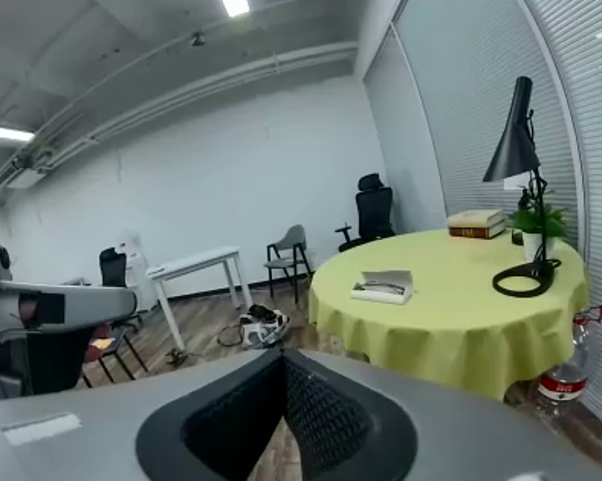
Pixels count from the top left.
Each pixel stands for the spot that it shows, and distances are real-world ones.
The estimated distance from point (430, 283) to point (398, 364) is 28 cm.
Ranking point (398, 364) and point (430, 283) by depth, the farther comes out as point (430, 283).
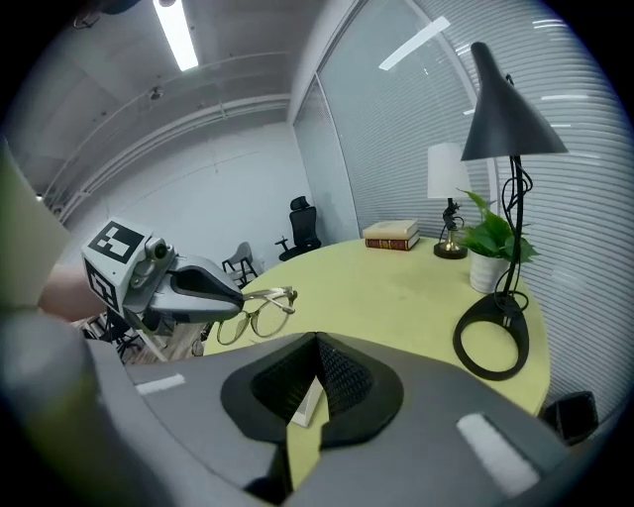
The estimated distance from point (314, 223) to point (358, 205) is 92 cm.
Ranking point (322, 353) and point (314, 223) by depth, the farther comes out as point (314, 223).
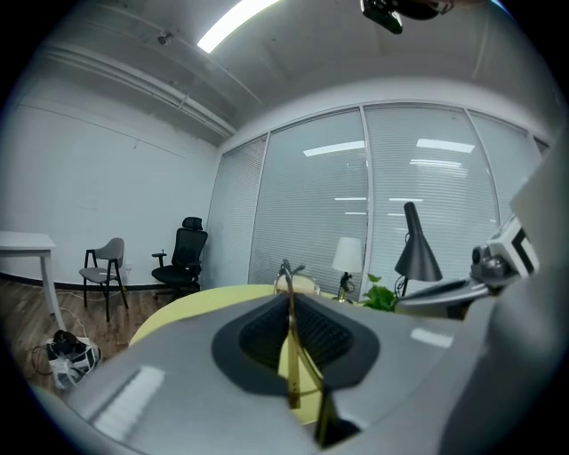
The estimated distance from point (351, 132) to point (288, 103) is 114 cm.
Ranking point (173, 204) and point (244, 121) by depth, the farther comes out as point (244, 121).
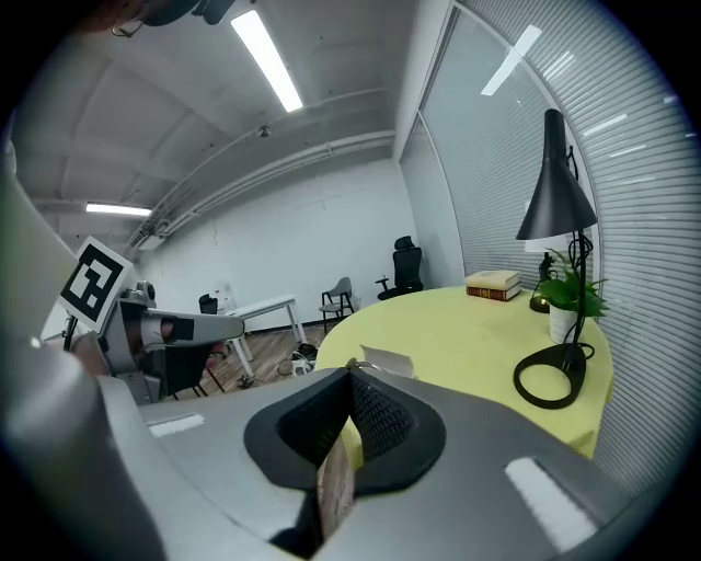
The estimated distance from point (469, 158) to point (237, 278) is 393 cm.
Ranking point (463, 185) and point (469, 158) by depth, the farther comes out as point (463, 185).
